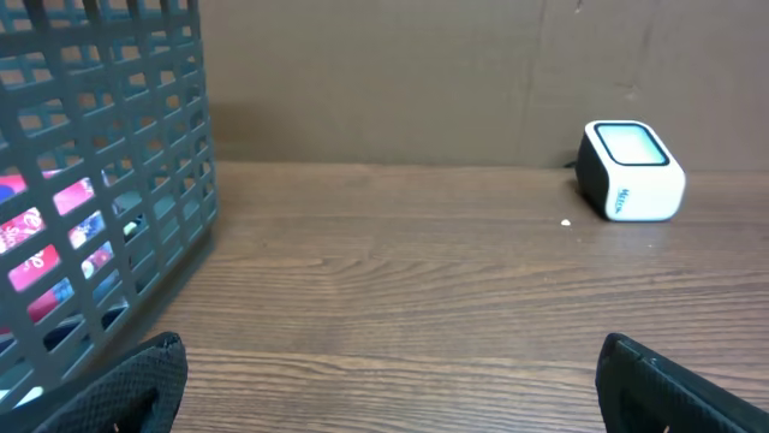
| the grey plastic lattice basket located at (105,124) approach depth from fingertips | 160 millimeters |
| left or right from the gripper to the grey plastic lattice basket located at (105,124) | Left |
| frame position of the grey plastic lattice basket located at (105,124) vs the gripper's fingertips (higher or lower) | Higher |
